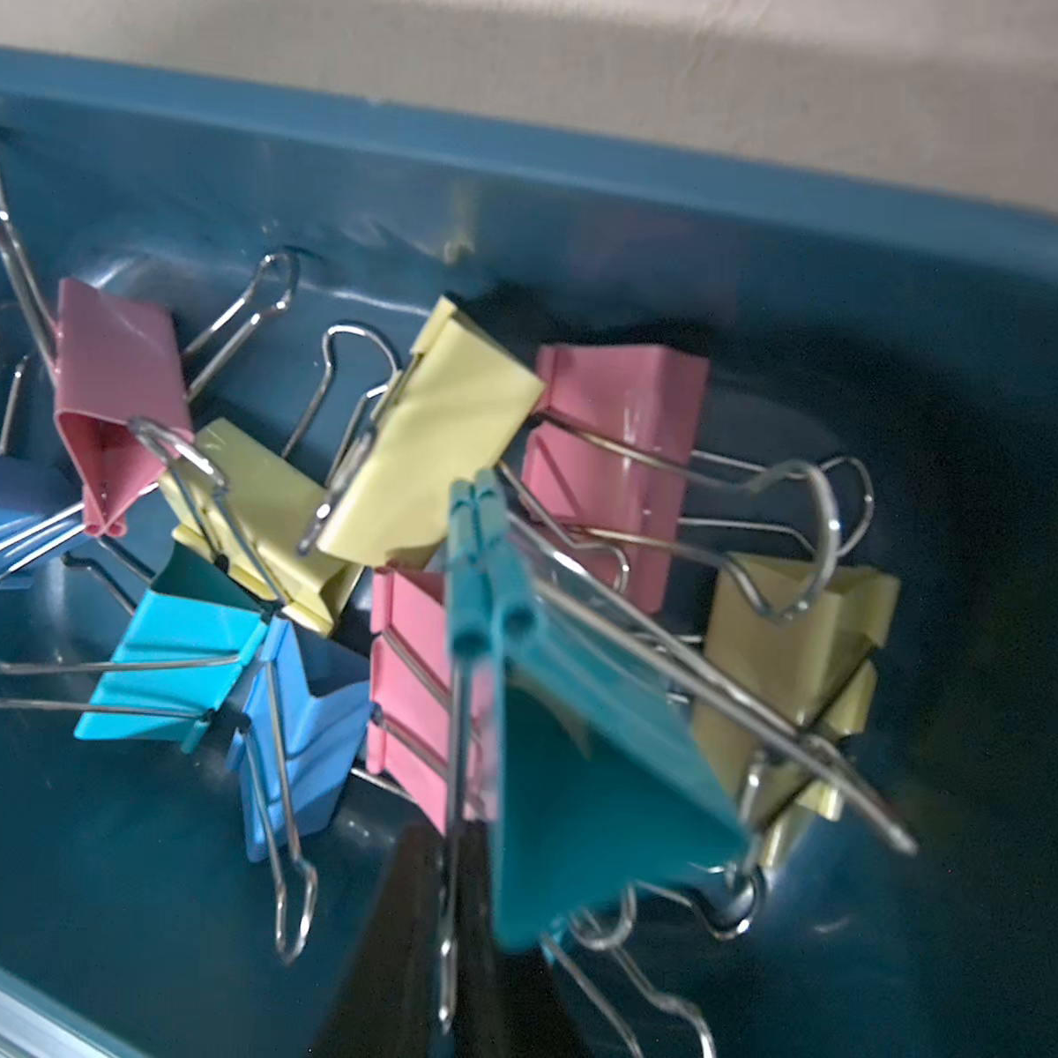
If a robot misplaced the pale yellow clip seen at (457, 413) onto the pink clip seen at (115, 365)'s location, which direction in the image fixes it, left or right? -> right
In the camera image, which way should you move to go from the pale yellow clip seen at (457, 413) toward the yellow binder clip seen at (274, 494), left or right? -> left
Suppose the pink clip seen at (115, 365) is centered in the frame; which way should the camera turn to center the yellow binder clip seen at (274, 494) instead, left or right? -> right
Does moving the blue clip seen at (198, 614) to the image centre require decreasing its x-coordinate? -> no
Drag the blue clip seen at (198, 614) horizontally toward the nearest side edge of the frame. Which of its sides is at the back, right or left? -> right
